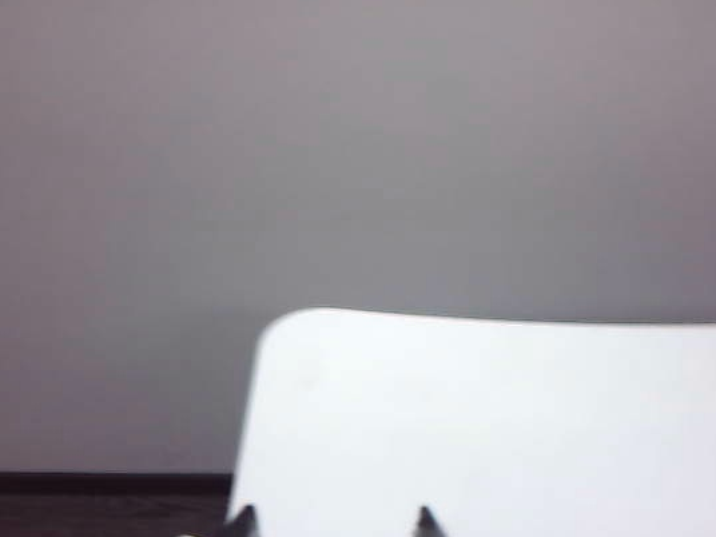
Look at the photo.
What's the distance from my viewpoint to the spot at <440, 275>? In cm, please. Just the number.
91.3

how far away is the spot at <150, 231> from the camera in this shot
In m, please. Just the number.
0.870

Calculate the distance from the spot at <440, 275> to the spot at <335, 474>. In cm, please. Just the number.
55.7

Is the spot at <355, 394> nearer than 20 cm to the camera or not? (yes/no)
No

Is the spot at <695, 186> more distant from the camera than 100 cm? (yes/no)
No

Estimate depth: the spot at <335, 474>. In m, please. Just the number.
0.388

